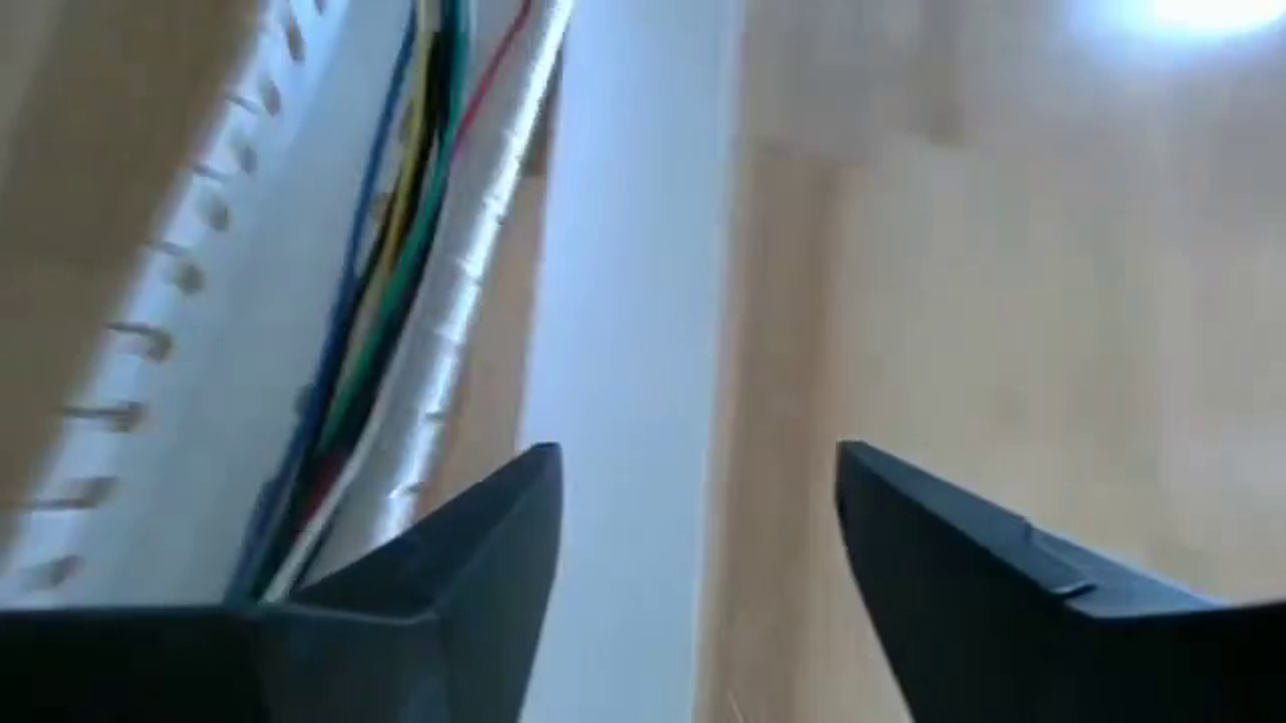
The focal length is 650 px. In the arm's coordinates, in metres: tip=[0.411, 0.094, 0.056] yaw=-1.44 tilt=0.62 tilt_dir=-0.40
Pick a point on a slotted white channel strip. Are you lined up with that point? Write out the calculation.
Slotted white channel strip: at (173, 302)
Spot straight below the gripper: (593, 473)
Gap right in the picture ≈ -0.099 m
Gap up in the picture ≈ 0.037 m
Picture right, in the arm's axes = (cos(yaw), sin(yaw)) = (cos(-1.44), sin(-1.44)) = (0.130, -0.991)
Picture up, in the arm's axes = (-sin(yaw), cos(yaw)) = (0.991, 0.130)
Move = gap right · picture right + gap up · picture up = -0.099 · (0.130, -0.991) + 0.037 · (0.991, 0.130) = (0.024, 0.103) m
New position = tip + move = (0.411, 0.094) + (0.024, 0.103) = (0.435, 0.197) m
Length of the move = √(0.024² + 0.103²) = 0.106 m
Lined up (within 0.02 m)? 0.106 ≥ 0.02, so no
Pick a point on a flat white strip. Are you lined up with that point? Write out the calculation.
Flat white strip: at (633, 302)
Spot straight below the gripper: (593, 473)
Gap right in the picture ≈ 0.010 m
Gap up in the picture ≈ 0.048 m
Picture right, in the arm's axes = (cos(yaw), sin(yaw)) = (cos(-1.44), sin(-1.44)) = (0.130, -0.991)
Picture up, in the arm's axes = (-sin(yaw), cos(yaw)) = (0.991, 0.130)
Move = gap right · picture right + gap up · picture up = 0.010 · (0.130, -0.991) + 0.048 · (0.991, 0.130) = (0.049, -0.004) m
New position = tip + move = (0.411, 0.094) + (0.049, -0.004) = (0.460, 0.090) m
Length of the move = √(0.049² + (-0.004)²) = 0.049 m
Lined up (within 0.02 m)? 0.049 ≥ 0.02, so no
